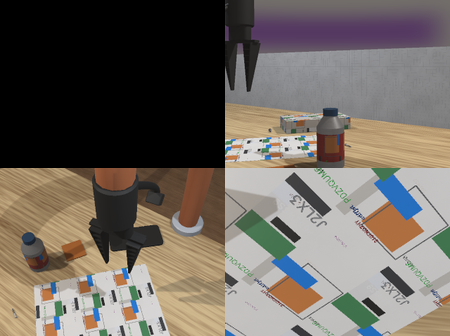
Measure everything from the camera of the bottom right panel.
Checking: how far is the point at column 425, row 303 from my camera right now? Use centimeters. About 30.0 centimeters
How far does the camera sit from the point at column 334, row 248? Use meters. About 0.273 meters
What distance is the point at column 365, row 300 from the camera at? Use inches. About 11.8 inches
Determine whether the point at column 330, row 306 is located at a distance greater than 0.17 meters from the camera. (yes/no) Yes
